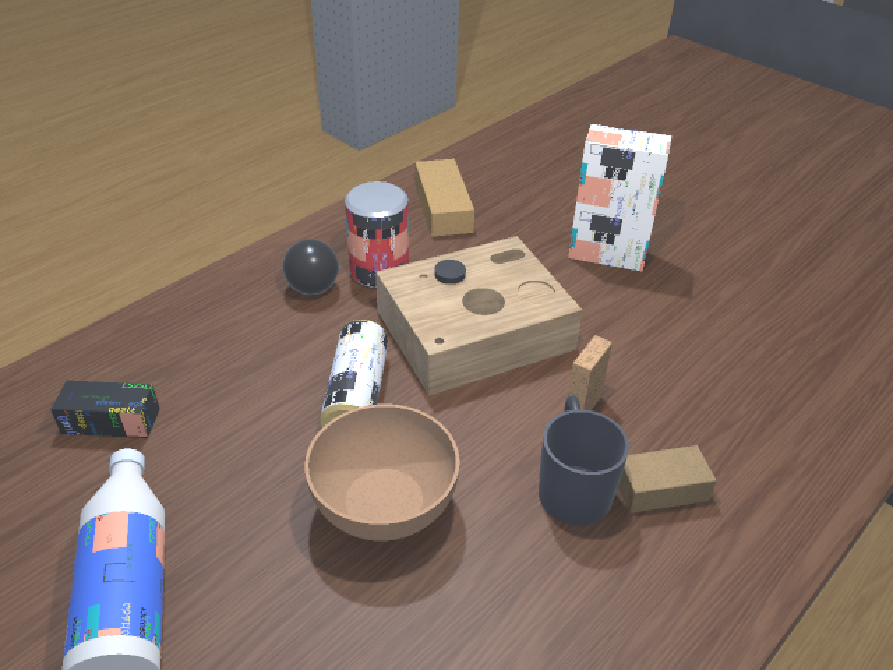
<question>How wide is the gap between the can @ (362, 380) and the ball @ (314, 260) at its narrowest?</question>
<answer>8.9 cm.</answer>
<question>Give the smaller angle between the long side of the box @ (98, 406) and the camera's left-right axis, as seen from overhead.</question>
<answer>2 deg.</answer>
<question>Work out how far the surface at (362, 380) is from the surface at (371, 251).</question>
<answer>20.8 cm.</answer>
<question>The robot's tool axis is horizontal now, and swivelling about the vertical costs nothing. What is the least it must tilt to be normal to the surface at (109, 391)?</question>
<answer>90 deg.</answer>
